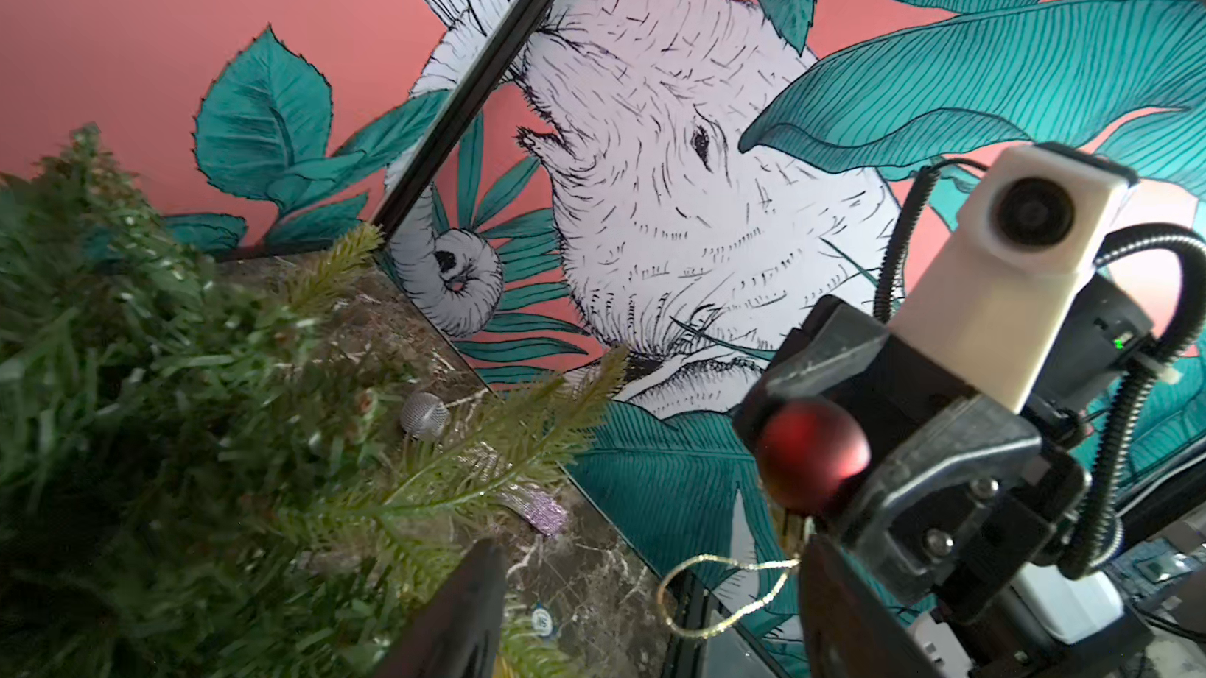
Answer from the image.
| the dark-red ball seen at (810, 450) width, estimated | 1 inch |
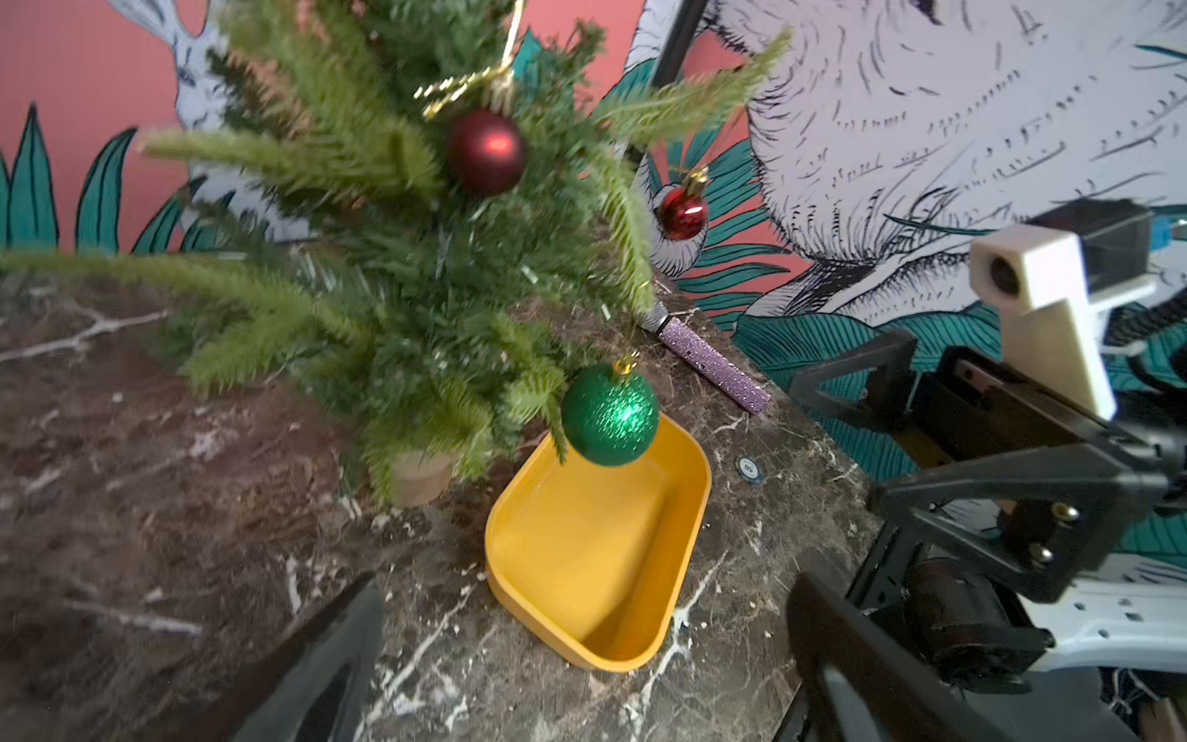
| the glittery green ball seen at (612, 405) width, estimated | 2 inches |
